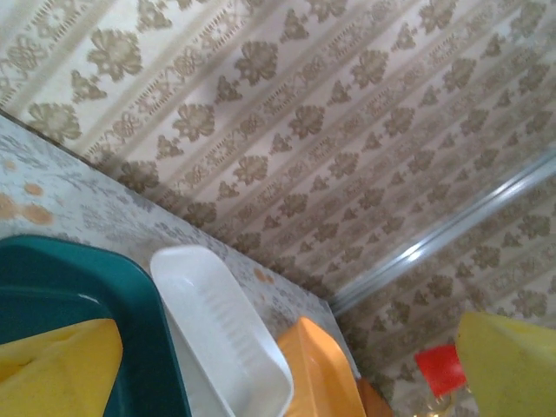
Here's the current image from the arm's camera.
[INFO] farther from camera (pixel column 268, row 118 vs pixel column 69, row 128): pixel column 268, row 118
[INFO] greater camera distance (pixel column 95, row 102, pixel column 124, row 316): pixel column 95, row 102
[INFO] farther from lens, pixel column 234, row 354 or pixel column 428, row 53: pixel column 428, row 53
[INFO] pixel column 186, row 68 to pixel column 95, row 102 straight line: 13.8 cm
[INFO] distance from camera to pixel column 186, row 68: 48.4 cm
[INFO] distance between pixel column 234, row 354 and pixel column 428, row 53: 59.1 cm
